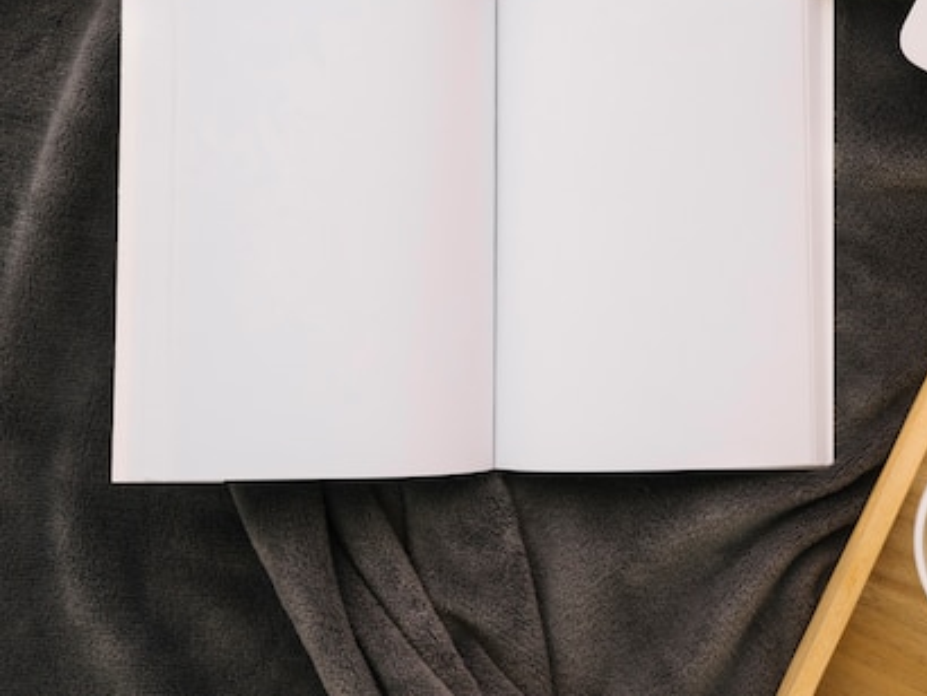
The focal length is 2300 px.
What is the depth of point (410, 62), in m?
0.959
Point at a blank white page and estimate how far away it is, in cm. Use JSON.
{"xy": [304, 224], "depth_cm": 95.8}
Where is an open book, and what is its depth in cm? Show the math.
Pixel: (466, 229)
Endpoints: (120, 229), (826, 222)
Span in the image = sqrt((826 - 120)^2 + (229 - 222)^2) = 706 px
Real span: about 29.7 cm
Distance = focal length * real span / span in the image = 2300 * 29.7 / 706 = 96.8 cm
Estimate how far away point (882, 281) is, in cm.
102.3
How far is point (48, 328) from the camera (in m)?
1.024
